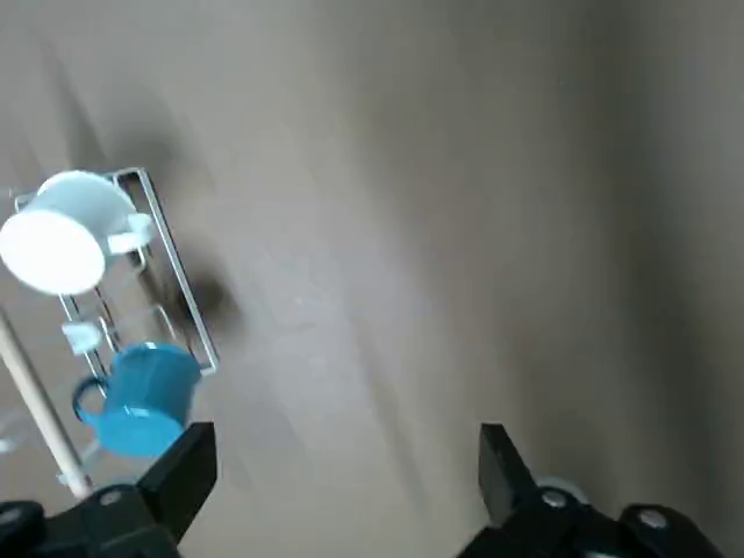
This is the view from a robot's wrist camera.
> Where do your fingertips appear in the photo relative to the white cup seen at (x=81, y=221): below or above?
below
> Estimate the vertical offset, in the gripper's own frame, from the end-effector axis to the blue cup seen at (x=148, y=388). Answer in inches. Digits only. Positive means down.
2.3
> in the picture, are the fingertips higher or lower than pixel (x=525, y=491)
higher
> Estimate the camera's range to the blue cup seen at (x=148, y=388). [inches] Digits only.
14.1
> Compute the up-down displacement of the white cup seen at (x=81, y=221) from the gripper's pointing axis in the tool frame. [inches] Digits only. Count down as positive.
-2.9
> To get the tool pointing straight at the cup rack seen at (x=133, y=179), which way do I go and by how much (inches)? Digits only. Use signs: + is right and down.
(-9.5, -4.7)
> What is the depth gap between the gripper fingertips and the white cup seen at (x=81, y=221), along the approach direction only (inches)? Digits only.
6.5
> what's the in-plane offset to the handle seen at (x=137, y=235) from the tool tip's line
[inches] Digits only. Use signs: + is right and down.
(-6.8, -2.5)
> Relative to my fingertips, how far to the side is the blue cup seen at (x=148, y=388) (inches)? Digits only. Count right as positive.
-6.9
